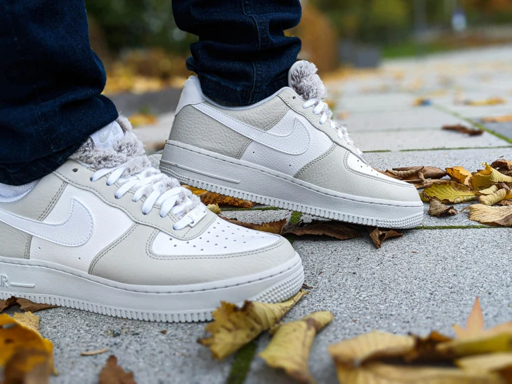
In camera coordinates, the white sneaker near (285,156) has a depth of 82 cm.
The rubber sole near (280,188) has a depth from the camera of 82 cm.
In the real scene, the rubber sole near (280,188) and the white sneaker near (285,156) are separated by 4 cm, point to point.
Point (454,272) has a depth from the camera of 71 cm.
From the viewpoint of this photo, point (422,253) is 76 cm away.
